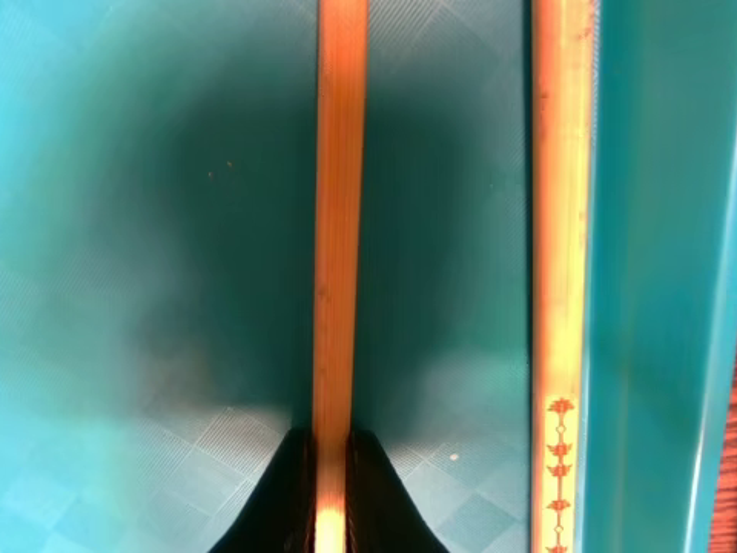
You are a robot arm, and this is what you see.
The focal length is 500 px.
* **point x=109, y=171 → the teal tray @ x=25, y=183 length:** 0.015m
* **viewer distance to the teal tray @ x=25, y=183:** 0.079m
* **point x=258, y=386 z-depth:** 0.092m
